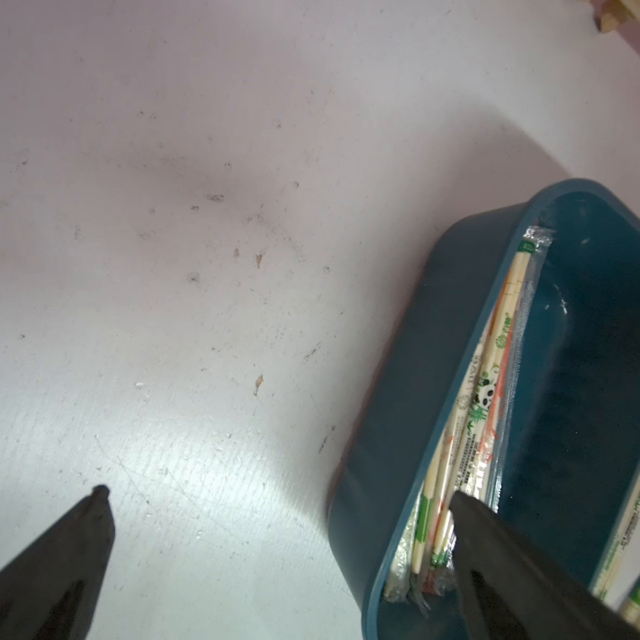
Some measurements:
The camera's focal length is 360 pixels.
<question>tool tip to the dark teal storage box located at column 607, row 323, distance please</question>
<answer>27.5 cm</answer>
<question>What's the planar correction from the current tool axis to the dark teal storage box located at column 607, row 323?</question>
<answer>22.7 cm to the right, then 2.7 cm down</answer>
